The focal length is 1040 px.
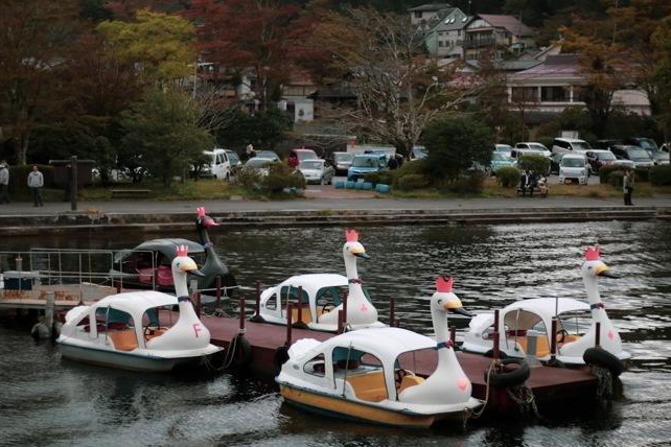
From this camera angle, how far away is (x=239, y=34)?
7005cm

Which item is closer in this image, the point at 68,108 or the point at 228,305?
the point at 228,305

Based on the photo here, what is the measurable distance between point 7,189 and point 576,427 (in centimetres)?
3238

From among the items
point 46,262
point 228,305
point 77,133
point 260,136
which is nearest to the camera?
point 228,305

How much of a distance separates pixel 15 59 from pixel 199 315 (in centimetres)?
2680

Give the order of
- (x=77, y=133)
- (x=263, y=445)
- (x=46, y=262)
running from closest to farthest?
1. (x=263, y=445)
2. (x=46, y=262)
3. (x=77, y=133)

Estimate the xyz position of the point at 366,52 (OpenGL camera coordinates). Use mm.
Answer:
(1797, 9957, -60575)

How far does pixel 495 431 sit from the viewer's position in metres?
17.4

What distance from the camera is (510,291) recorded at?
95.6ft

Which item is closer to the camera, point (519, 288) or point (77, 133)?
point (519, 288)

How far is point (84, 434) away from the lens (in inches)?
684

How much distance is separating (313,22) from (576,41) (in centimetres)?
1892

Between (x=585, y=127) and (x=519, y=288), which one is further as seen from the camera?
(x=585, y=127)

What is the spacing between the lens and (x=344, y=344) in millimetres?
17655

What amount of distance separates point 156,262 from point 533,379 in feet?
40.4

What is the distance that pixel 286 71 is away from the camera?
7157cm

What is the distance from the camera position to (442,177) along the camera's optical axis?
5237 centimetres

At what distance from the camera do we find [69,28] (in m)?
48.7

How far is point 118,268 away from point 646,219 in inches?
1100

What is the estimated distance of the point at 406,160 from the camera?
58368mm

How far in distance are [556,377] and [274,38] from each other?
5540 centimetres

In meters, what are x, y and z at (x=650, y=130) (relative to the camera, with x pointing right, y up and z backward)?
(22.23, 6.60, -73.18)

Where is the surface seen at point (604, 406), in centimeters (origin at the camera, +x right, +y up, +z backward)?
(494, -337, -1895)
